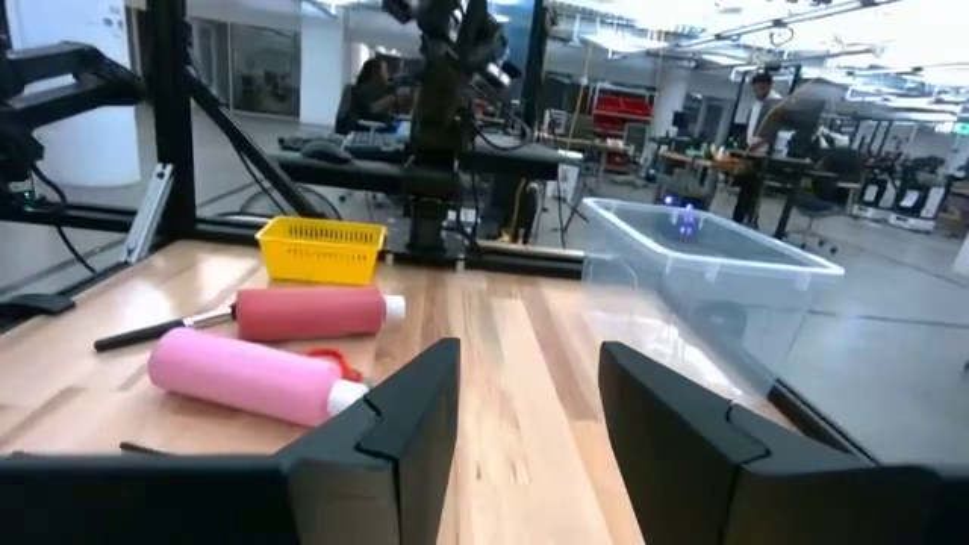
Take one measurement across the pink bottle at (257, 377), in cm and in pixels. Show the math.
True size: about 4.7 cm
Edge pixels: (249, 411), (264, 348)
Apparent size = sqrt((264 - 249)^2 + (411 - 348)^2) = 65 px
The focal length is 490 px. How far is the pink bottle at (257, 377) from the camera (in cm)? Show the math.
Distance from the camera = focal length * true size / apparent size = 490 * 4.7 / 65 = 35.4 cm
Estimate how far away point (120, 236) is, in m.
0.699
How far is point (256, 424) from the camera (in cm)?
36.3
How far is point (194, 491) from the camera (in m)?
0.035
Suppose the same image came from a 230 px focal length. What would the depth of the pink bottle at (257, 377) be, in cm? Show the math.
Distance from the camera = focal length * true size / apparent size = 230 * 4.7 / 65 = 16.6 cm
